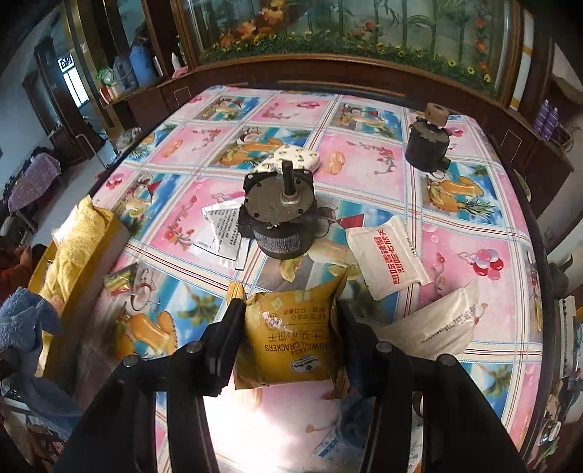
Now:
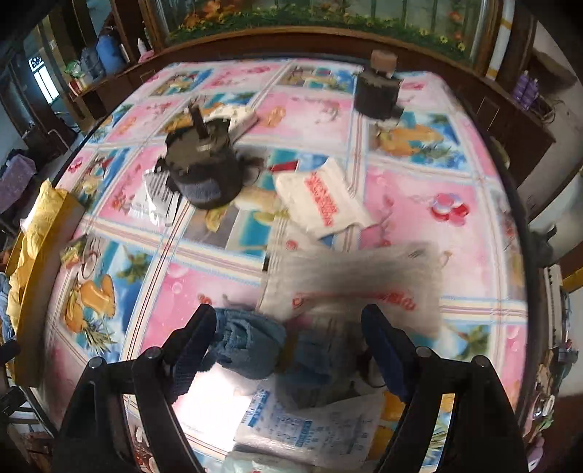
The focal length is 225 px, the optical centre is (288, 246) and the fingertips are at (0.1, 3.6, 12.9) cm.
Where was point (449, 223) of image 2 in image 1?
[487, 278]
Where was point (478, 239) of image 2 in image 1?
[509, 291]
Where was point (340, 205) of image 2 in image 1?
[405, 264]
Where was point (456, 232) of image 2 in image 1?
[493, 286]
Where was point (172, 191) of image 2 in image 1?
[242, 236]
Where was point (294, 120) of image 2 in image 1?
[354, 168]
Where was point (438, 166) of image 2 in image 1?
[479, 222]
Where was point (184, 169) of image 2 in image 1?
[273, 224]
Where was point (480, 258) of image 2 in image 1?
[509, 308]
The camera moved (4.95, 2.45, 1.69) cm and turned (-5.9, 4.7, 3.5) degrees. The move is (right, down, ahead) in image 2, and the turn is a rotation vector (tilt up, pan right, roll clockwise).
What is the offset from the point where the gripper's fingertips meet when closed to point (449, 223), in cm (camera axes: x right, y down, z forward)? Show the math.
Same point in image 1: (487, 278)
Lens distortion: too large to triangulate
Estimated depth ≈ 16.9 cm
Right of the camera ≈ 14.9 cm
Down from the camera ≈ -2.1 cm
From the fingertips = (right, down, depth) - fingertips = (14.9, -2.1, 16.9) - (0.1, 3.6, 12.9) = (14.8, -5.7, 4.0) cm
Between the fingers? no
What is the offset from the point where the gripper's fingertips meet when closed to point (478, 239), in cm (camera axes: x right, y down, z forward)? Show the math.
Same point in image 1: (509, 291)
Lens distortion: too large to triangulate
Estimated depth ≈ 15.3 cm
Right of the camera ≈ 17.6 cm
Down from the camera ≈ -0.7 cm
From the fingertips = (right, down, depth) - fingertips = (17.6, -0.7, 15.3) - (0.1, 3.6, 12.9) = (17.5, -4.3, 2.4) cm
Between the fingers? no
